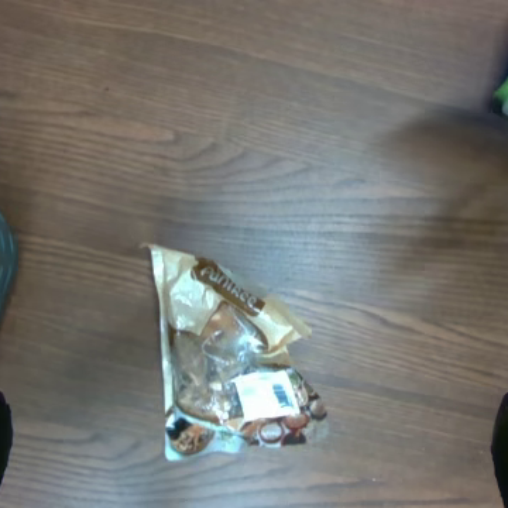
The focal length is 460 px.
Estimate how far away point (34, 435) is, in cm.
40.9
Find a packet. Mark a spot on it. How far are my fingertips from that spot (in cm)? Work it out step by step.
Where the fingertips would meet: pixel (242, 417), depth ≈ 9.5 cm
Packet: pixel (242, 402), depth ≈ 42.1 cm
Ahead = object depth − fingertip depth = 42.1 − 9.5 = 32.6 cm
Right of the fingertips ≈ -0.4 cm
Down from the fingertips ≈ 10.2 cm
Total distance = √(ahead² + right² + down²) = √(32.6² + (-0.4)² + 10.2²) = 34.2 cm
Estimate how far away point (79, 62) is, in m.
0.419
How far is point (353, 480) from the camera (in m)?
0.437
